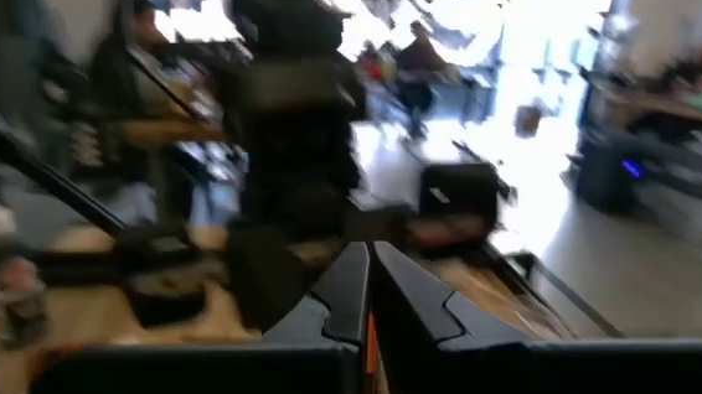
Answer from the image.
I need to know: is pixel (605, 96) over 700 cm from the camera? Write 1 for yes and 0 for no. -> 0
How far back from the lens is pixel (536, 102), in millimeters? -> 4149 mm.
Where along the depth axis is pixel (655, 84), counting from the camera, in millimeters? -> 3197 mm.
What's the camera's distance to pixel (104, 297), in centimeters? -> 54.2 cm.
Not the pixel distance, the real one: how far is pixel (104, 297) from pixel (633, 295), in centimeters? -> 245.6 cm.
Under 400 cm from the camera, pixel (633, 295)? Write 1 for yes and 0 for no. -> 1
